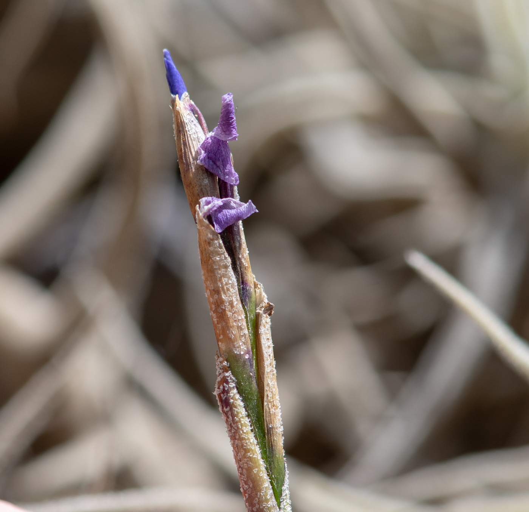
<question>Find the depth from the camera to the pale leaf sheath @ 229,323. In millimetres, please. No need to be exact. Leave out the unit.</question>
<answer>43</answer>
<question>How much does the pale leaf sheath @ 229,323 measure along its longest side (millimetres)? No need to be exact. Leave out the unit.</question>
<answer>16</answer>
